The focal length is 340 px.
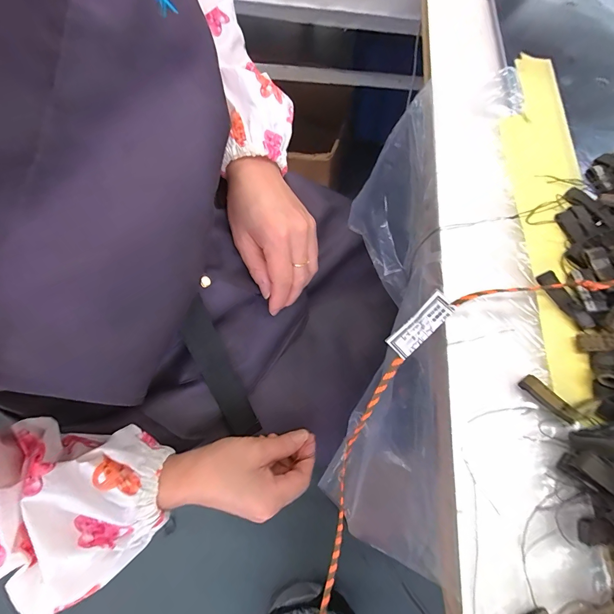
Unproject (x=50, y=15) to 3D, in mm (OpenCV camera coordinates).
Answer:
(-100, -114, 130)

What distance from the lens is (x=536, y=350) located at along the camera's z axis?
19.1 centimetres

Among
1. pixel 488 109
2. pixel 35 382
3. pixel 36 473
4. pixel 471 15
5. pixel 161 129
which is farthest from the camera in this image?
pixel 471 15

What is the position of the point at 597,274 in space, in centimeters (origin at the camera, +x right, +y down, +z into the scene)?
(17.1, -1.9, 19.7)

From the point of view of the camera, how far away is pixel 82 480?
22.0 centimetres

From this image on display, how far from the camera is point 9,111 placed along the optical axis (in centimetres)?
12.4

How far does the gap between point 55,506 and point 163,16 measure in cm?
29.1

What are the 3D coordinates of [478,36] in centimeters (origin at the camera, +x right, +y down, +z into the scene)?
(17.0, -26.7, 33.2)

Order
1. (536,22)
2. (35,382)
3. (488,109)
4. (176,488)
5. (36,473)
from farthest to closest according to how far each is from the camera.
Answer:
1. (536,22)
2. (488,109)
3. (176,488)
4. (36,473)
5. (35,382)

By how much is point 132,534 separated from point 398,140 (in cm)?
39.7

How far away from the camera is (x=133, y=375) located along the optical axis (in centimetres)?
18.3

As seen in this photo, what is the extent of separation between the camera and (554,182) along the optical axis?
0.235 meters

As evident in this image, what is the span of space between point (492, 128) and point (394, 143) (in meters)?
0.095

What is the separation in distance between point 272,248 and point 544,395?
0.199m

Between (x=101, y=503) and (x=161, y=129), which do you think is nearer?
(x=161, y=129)

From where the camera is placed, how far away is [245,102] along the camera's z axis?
0.263 meters

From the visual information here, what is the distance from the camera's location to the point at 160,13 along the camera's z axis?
0.169 metres

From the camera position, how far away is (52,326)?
0.146m

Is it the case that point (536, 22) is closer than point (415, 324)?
No

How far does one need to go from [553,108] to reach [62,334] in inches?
14.66

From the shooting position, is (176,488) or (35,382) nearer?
(35,382)

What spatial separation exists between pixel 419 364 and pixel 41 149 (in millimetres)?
227

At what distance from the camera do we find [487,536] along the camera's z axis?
160mm
